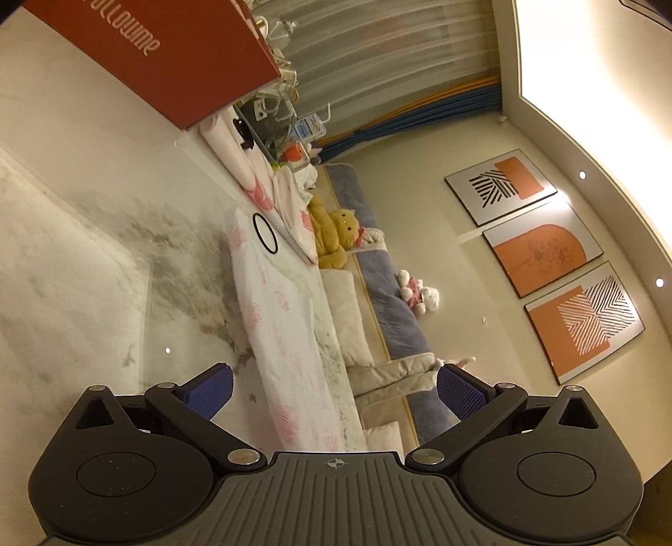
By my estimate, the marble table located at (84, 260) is four inches from the camera.
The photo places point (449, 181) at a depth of eighty inches.
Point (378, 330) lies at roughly fifty-nine inches from the camera.
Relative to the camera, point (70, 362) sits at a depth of three inches.
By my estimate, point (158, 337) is five inches from the camera.
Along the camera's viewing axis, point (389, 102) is eighty-two inches out.
